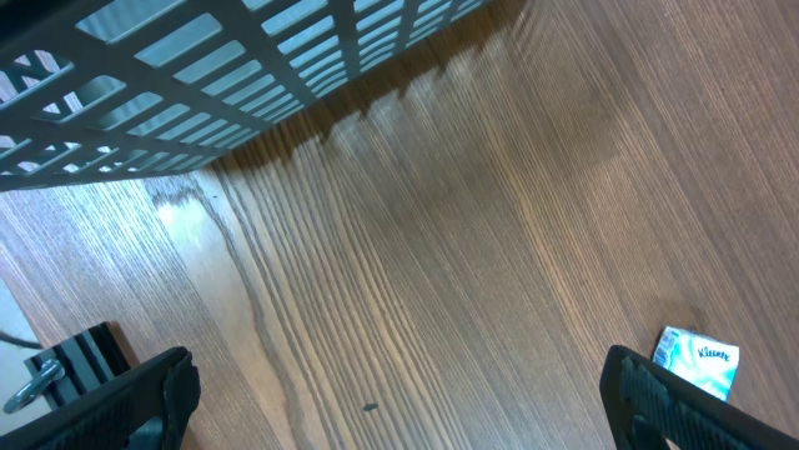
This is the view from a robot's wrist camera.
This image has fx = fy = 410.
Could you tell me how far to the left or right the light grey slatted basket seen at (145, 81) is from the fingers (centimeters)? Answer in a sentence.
Measured left/right from the fingertips, the light grey slatted basket seen at (145, 81) sits 8.6 cm to the left.
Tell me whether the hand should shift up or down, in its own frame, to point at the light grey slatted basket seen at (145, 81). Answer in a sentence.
In the gripper frame, pointing straight at the light grey slatted basket seen at (145, 81) requires the gripper to move up.
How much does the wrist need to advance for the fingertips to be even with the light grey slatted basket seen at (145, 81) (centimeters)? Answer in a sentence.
The approach-axis offset between the TCP and the light grey slatted basket seen at (145, 81) is 7.3 cm.
